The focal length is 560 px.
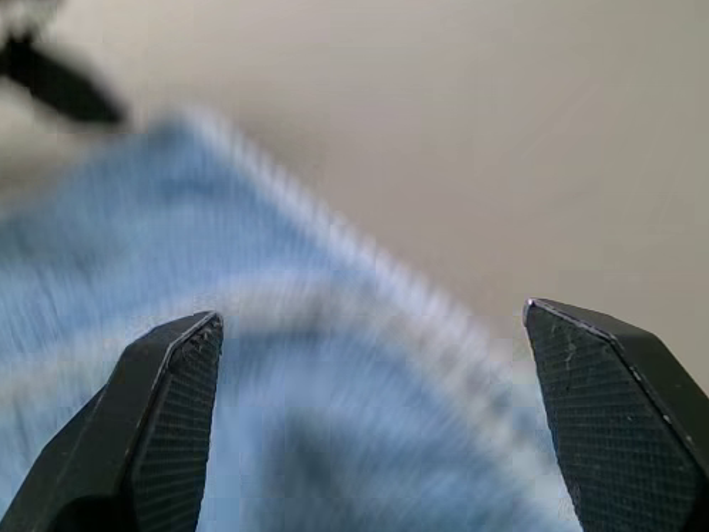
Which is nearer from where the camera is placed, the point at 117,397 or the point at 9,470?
the point at 117,397

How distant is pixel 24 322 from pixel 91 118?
101 millimetres

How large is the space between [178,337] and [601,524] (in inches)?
2.51

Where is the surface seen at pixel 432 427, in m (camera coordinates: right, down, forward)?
(0.016, 0.033, 0.116)

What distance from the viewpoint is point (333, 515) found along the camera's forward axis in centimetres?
10.4

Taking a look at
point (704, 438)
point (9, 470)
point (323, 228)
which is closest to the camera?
point (704, 438)

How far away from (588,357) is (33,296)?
0.165 metres

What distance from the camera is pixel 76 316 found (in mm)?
162

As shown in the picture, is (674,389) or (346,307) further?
(346,307)

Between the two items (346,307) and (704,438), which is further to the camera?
(346,307)

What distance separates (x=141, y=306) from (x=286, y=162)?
9.1 centimetres

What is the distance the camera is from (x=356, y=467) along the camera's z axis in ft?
0.364

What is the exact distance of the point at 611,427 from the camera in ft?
0.245

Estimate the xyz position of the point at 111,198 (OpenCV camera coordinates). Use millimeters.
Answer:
(-96, -27, 219)

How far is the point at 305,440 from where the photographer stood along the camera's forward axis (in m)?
0.117

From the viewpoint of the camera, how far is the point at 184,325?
0.088 meters

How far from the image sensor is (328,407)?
0.401 feet

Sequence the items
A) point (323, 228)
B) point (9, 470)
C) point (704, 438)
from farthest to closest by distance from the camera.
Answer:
point (323, 228) → point (9, 470) → point (704, 438)

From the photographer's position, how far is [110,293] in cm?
16.8

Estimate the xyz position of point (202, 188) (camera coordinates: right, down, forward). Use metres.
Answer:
(-0.057, -0.029, 0.212)

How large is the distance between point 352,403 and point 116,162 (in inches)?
6.85

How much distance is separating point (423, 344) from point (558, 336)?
0.045 metres

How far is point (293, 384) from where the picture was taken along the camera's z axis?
0.128 meters
